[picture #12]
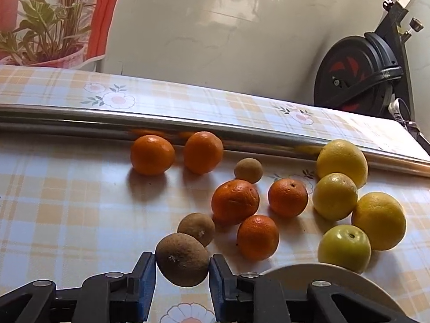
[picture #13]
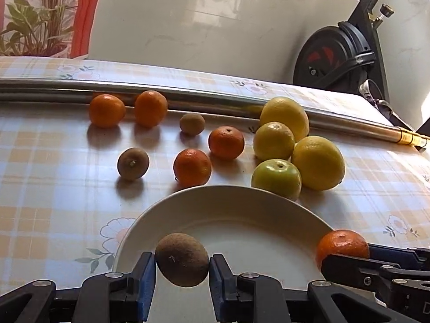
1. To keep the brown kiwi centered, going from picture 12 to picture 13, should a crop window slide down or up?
up
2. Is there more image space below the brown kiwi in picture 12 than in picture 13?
no
